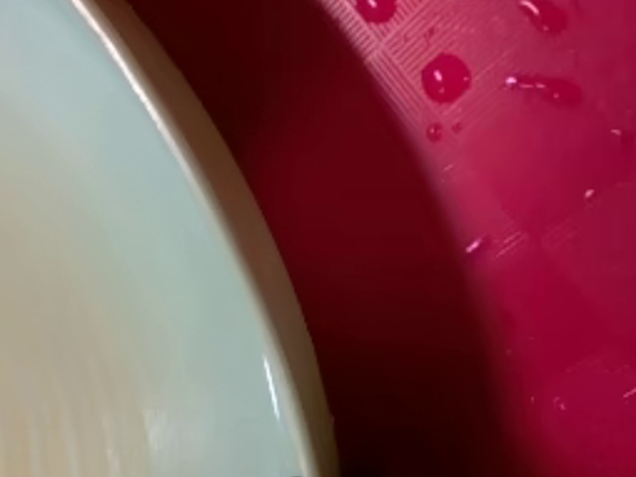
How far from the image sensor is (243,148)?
9.3cm

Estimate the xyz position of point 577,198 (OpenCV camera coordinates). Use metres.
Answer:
(0.025, -0.004, 0.079)

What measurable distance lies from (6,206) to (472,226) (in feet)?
0.20

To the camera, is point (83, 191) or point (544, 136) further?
point (83, 191)

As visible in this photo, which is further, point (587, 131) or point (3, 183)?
point (3, 183)

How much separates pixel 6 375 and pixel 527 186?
0.08 meters

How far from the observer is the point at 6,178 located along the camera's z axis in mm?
106

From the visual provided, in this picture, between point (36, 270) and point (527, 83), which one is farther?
point (36, 270)

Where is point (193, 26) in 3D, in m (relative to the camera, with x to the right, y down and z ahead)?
(-0.014, -0.024, 0.092)

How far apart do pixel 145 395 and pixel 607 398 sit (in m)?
0.06

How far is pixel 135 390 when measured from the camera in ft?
0.35

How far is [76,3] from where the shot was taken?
3.38 inches

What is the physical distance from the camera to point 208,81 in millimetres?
93

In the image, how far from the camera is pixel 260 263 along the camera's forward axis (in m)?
0.09

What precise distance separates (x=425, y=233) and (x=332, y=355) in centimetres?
1.9

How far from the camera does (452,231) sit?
0.279ft

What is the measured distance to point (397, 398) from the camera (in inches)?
3.67

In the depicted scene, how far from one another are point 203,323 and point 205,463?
1.9 cm

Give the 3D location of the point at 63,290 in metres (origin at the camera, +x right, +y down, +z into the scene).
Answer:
(-0.033, 0.007, 0.107)

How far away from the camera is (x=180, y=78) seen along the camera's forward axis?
91mm

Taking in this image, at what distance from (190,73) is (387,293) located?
0.03 meters
